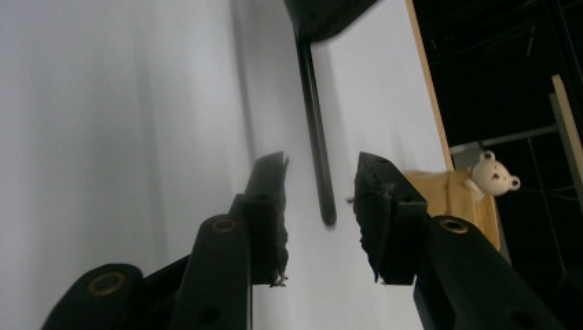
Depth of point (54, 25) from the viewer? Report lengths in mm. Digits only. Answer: 131
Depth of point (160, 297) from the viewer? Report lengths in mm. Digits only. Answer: 66
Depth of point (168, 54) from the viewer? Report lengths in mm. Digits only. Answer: 166
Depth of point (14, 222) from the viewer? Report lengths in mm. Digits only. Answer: 110
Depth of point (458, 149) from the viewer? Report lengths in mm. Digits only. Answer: 1590
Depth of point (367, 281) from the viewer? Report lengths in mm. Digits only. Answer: 251
